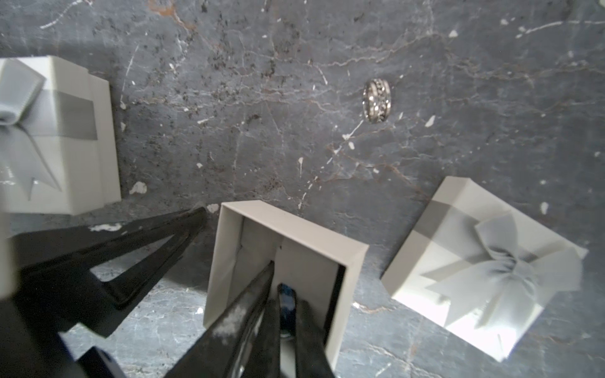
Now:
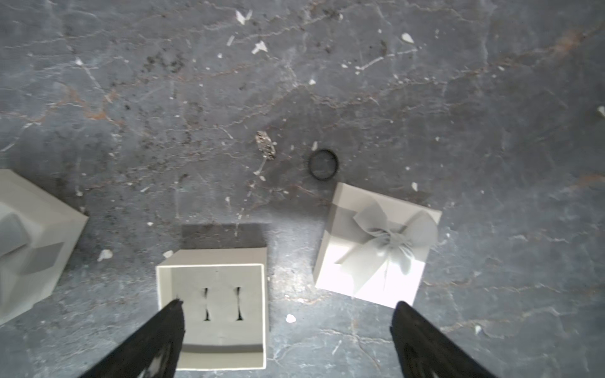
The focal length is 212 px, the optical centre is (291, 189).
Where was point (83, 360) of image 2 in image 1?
hidden
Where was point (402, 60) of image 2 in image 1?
[587, 32]
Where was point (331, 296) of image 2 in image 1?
[394, 310]
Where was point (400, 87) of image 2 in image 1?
[570, 71]
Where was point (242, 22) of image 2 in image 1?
out of view
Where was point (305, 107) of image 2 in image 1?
[433, 66]
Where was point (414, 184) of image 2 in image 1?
[544, 205]
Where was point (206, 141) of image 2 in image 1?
[292, 79]
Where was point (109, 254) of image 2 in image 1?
[143, 189]
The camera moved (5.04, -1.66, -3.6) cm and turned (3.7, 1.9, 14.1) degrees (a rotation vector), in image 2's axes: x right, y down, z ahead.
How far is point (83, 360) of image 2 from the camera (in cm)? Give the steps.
Match in image 1: hidden, so can't triangulate
Depth: about 18.2 cm
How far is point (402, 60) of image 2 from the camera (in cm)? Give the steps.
Match in image 1: (587, 32)
Lens distortion: small, but non-square pixels can throw off triangulation
Depth: about 16.4 cm
